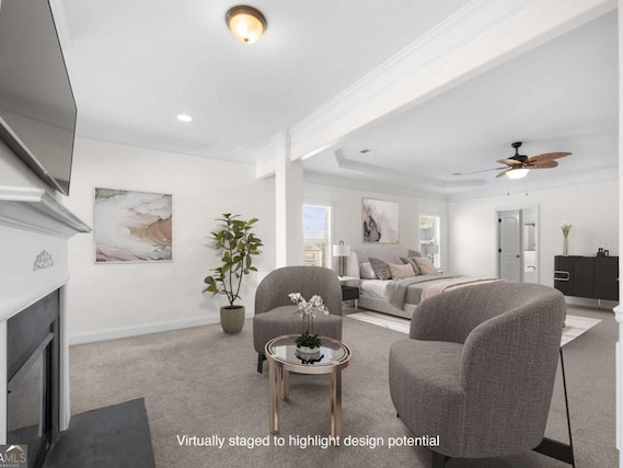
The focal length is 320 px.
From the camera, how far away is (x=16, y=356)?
112 centimetres

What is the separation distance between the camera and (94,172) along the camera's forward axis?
382 cm

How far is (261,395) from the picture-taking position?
2427 millimetres

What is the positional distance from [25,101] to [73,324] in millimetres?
3410

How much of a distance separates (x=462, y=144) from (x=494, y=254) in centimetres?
390

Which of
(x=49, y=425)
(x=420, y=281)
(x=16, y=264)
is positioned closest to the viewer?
(x=16, y=264)

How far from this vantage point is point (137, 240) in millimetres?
4055

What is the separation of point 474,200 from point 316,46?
22.2 feet

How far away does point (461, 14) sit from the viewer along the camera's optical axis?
6.56 ft

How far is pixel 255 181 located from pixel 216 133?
44.9 inches

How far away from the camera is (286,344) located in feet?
7.52

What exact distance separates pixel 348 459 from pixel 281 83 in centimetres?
281

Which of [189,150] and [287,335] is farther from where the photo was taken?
[189,150]

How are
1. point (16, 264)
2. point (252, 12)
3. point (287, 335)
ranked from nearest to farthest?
1. point (16, 264)
2. point (252, 12)
3. point (287, 335)

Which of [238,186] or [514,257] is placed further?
[514,257]

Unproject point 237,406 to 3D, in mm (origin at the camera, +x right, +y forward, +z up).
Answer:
(-525, 2271, -1210)

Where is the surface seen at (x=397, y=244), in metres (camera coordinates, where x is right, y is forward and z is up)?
(1.92, 7.20, -0.24)

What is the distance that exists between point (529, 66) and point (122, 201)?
173 inches

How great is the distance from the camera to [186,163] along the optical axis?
446 centimetres

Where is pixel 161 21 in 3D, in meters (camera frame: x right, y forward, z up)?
(-0.96, 2.06, 1.36)

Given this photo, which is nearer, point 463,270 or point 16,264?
point 16,264

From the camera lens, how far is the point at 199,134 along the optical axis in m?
4.08

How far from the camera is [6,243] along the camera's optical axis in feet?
3.12
